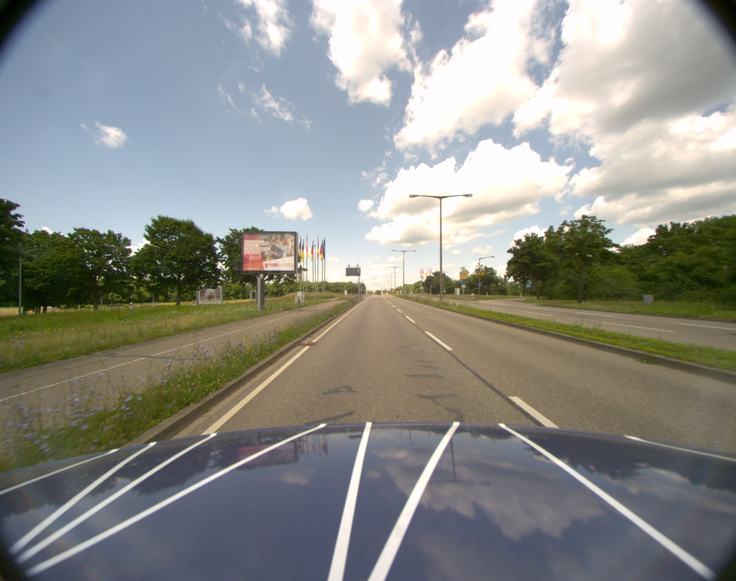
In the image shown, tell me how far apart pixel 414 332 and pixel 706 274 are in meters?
30.0

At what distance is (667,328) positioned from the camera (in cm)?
1066

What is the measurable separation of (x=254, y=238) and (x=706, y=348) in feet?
66.8

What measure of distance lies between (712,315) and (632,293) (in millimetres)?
16491

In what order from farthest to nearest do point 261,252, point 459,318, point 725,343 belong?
point 261,252 > point 459,318 > point 725,343

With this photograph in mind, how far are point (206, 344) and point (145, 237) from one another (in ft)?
136

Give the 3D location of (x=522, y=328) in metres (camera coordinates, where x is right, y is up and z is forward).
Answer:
(5.49, -1.27, 9.25)

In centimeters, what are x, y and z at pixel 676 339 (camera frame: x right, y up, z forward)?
(972, -145, 818)

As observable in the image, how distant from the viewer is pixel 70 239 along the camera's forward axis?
4110 centimetres

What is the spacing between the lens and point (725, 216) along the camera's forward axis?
38.6 meters

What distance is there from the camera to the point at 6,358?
18.0ft

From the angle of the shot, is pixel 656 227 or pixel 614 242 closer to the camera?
pixel 614 242

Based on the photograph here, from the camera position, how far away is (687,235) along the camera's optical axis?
36323mm

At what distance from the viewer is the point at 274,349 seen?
643 centimetres

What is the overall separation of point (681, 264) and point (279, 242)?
34.6 m

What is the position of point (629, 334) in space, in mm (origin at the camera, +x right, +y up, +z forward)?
(9122, -1425, 9064)

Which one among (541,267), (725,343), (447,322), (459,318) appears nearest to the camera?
(725,343)

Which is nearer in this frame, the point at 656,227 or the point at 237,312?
the point at 237,312

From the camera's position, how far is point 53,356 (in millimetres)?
5939

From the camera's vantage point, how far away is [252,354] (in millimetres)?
5453

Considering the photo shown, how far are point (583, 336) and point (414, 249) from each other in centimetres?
5218

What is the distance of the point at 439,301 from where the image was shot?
79.6 feet

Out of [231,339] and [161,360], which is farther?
[231,339]
